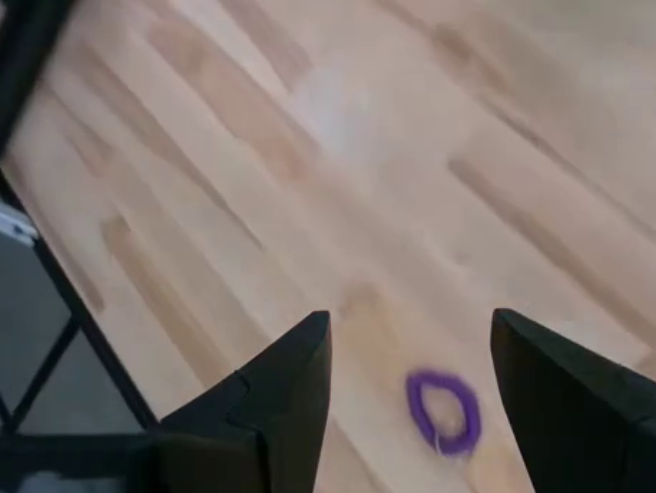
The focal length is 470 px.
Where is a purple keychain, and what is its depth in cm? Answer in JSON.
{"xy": [453, 444], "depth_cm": 28.6}
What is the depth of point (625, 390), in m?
0.067
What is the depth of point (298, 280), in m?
0.339
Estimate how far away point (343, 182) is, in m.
0.324
